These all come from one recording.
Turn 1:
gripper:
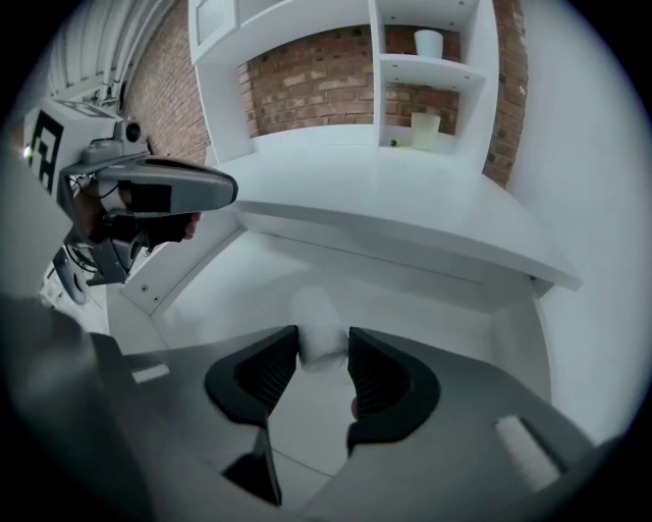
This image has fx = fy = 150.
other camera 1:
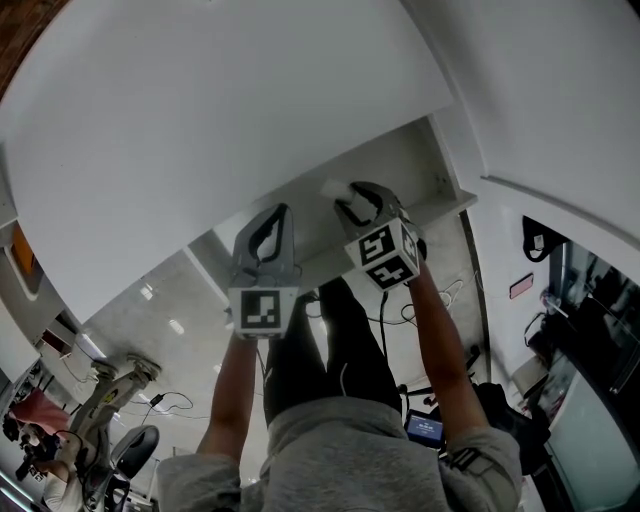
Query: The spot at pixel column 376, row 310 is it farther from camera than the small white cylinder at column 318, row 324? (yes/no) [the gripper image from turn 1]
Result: yes
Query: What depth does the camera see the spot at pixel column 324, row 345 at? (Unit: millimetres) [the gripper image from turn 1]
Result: 95 mm
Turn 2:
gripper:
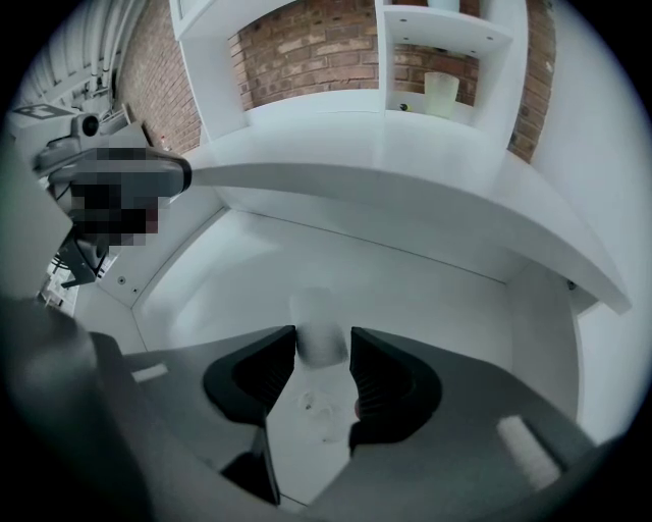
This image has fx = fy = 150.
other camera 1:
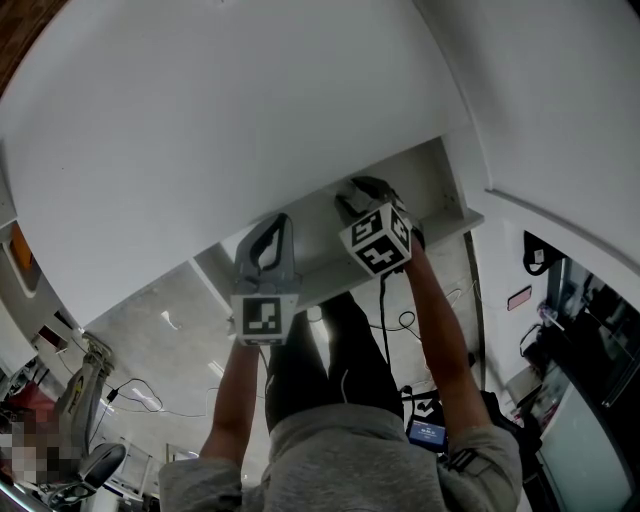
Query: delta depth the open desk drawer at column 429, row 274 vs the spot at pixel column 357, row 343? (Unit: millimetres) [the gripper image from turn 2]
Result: 68 mm
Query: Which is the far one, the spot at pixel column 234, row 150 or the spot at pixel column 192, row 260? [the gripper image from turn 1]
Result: the spot at pixel column 234, row 150
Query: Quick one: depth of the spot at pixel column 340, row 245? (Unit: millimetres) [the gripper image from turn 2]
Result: 195 mm
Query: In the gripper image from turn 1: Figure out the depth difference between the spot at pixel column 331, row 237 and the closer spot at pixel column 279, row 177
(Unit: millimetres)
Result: 40 mm
